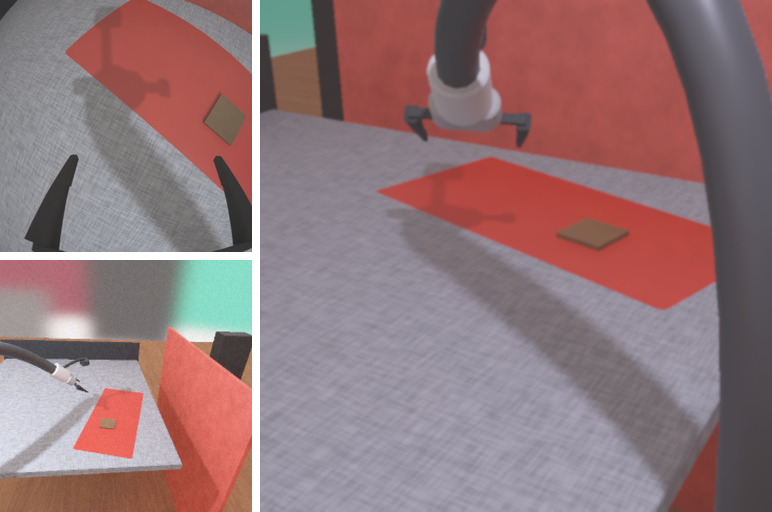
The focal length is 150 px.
Operator: Say the depth of the tile at [225, 120]. Answer in inches.
Robot: I'd estimate 9 in.
Operator: Please report the distance between the lens and the spot at pixel [82, 135]. Answer in inches.
Robot: About 10 in.
Operator: How far are the tile at [225, 120] and the spot at pixel [121, 87] from each other? Answer in inches.
Robot: Around 8 in, point to point.
Operator: What's the depth of the spot at pixel [11, 83] in this frame? Answer in inches.
Robot: 12 in or so.
Operator: Compute the depth of the spot at pixel [70, 125] in camera coordinates. Answer in inches.
Robot: Close to 11 in.
Operator: Depth to the spot at pixel [244, 183], please. Answer in inches.
Robot: Roughly 9 in from the viewpoint.
Operator: Give the 3D distance separating the spot at pixel [11, 83] and the spot at pixel [70, 125]. Answer in inches.
Robot: approx 9 in
